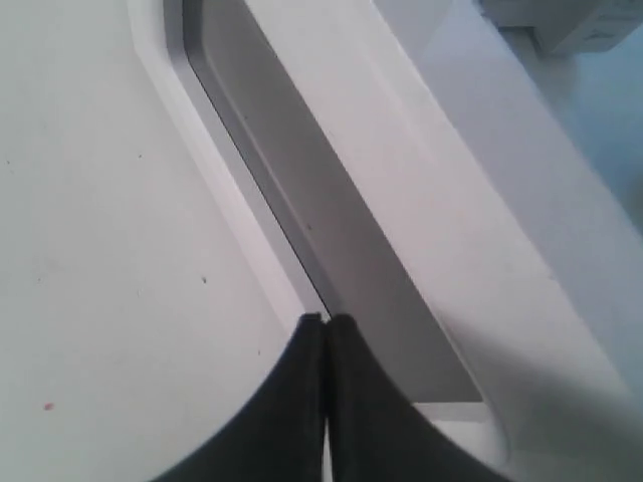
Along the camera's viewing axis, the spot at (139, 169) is 32 centimeters out.
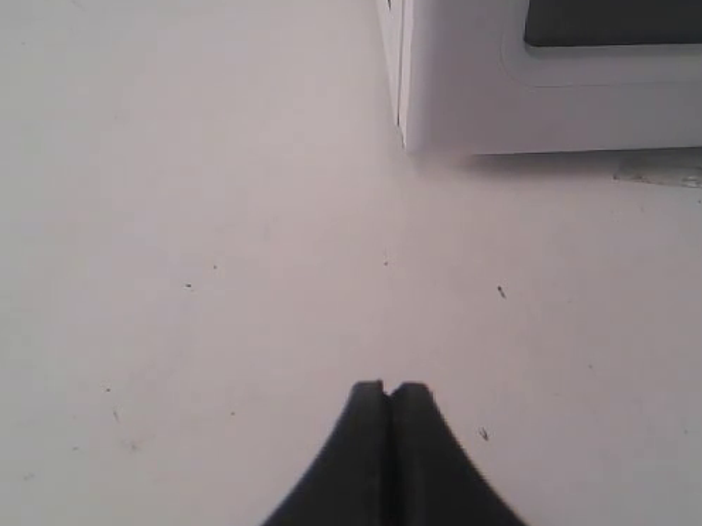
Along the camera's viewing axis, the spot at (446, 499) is 8 centimeters out.
